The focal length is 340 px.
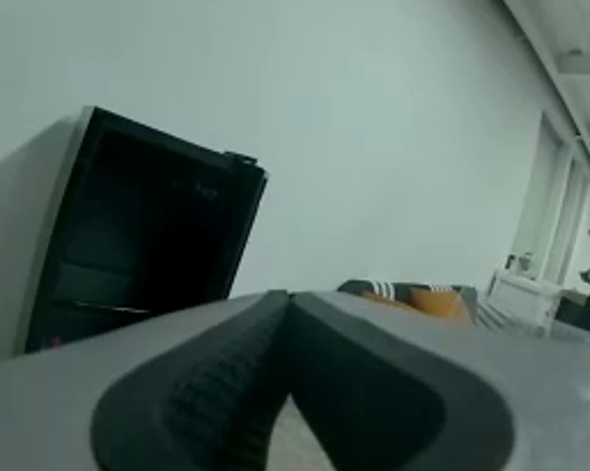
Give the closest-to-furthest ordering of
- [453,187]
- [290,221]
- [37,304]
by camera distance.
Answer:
[37,304]
[290,221]
[453,187]

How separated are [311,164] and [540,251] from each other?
13.379 ft

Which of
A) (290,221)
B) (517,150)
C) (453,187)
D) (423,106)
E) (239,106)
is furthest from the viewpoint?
(517,150)

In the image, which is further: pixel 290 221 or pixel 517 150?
pixel 517 150

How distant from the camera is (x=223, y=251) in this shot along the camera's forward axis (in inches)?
32.32

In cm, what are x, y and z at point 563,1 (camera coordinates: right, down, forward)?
(209.6, -161.5, 181.7)

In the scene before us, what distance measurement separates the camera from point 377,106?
154.9cm

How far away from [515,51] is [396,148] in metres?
1.77

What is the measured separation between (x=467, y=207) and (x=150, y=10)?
2.31 metres

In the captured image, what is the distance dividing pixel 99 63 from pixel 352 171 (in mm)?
1140

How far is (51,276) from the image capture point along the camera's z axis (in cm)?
64.2

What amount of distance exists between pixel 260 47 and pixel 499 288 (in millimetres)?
2958

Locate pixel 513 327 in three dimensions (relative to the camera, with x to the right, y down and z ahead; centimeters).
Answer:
(163.5, 77.9, 249.1)

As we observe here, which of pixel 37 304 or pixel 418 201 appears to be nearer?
pixel 37 304

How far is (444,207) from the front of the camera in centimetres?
215.4

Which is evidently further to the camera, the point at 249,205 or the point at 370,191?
the point at 370,191

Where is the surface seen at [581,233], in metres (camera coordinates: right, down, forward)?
(4.935, 0.264, 5.155)

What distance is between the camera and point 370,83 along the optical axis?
148.4 centimetres

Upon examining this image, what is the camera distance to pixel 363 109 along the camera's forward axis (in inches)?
59.30

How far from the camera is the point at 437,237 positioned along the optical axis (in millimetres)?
2201

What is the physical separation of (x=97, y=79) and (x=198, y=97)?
0.33 metres

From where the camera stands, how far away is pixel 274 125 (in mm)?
1267

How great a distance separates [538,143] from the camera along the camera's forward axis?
129.54 inches
